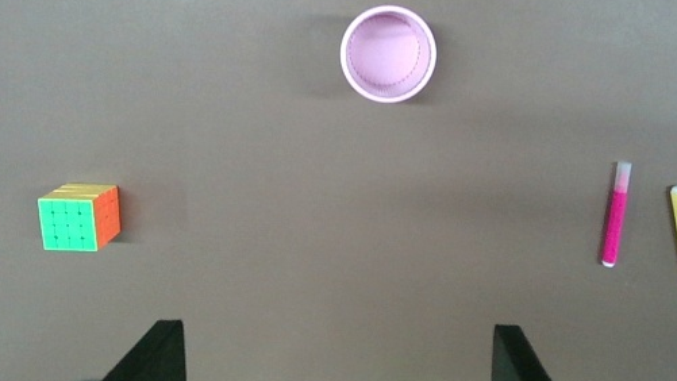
[request] Sideways adjustment for the pink cup at 387,45? Tell me briefly.
[reply] For the pink cup at 387,45: 27 millimeters right.
[request] how far is the pink cup at 387,45 off the gripper line vertically in the hand cam
Answer in a sentence.
[reply] Shift 149 millimeters up to line up.
[request] Question for the scene: gripper goes 700 millimeters ahead in its facing direction — is the pink cup at 387,45 still beyond it?
[reply] No.
